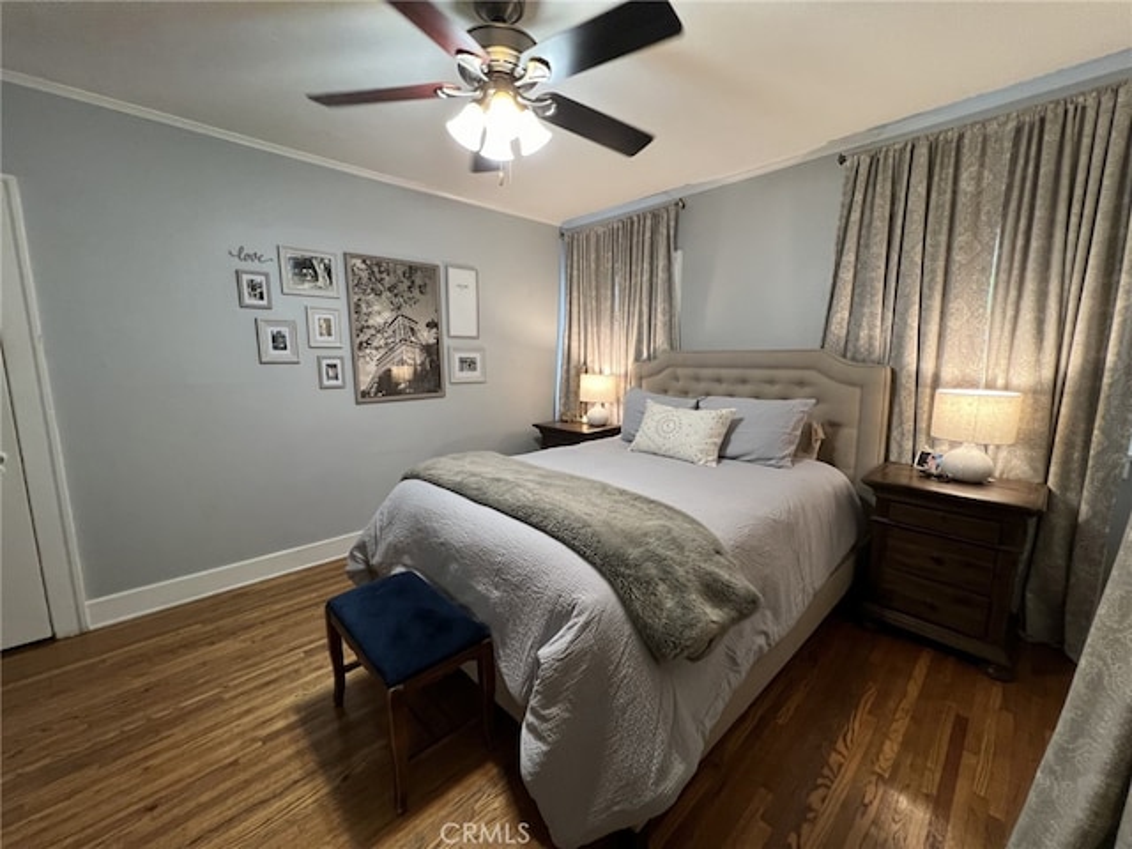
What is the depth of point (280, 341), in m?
2.703
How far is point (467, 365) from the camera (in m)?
3.584
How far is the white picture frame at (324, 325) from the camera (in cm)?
286.5
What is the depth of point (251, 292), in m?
2.594
